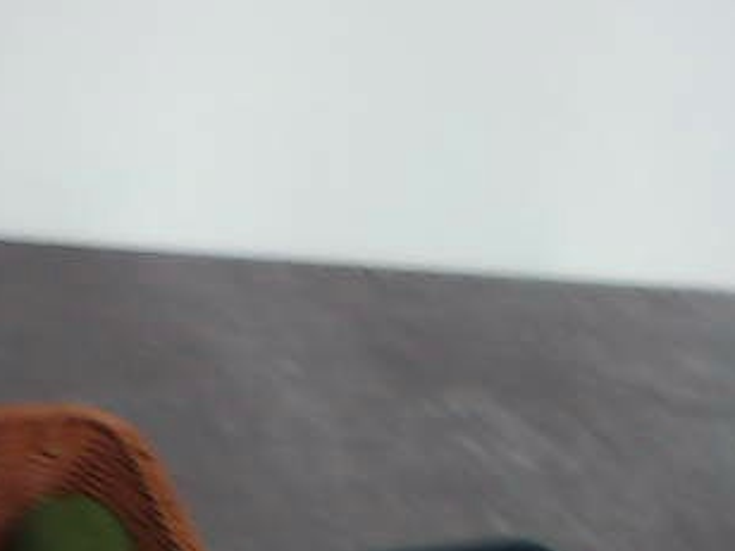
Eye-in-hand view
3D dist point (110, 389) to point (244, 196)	26 cm.
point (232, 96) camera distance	83 cm.
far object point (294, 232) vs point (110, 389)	Point (294, 232).
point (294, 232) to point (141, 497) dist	45 cm.
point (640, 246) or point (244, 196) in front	Point (244, 196).
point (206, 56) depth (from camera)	81 cm.
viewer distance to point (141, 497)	50 cm.
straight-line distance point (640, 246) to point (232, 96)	51 cm.
